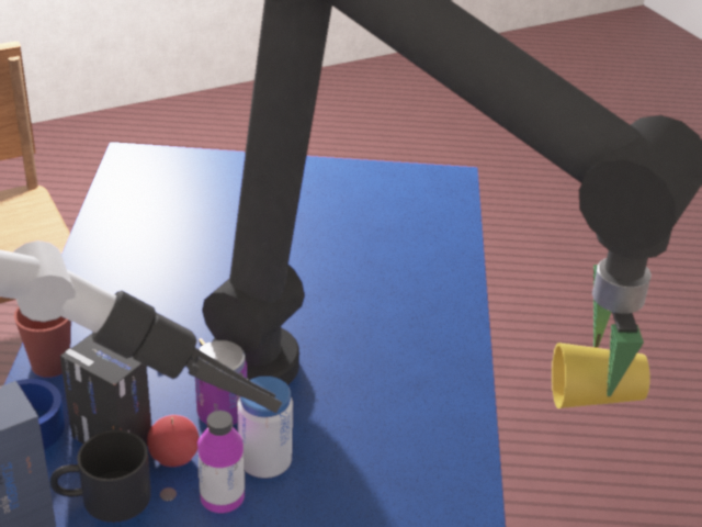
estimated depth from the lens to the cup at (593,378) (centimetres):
127
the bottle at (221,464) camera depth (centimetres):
136
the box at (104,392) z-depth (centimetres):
140
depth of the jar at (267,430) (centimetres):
141
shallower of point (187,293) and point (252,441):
point (252,441)
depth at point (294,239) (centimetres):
189
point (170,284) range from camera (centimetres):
178
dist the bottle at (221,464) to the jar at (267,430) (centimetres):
8
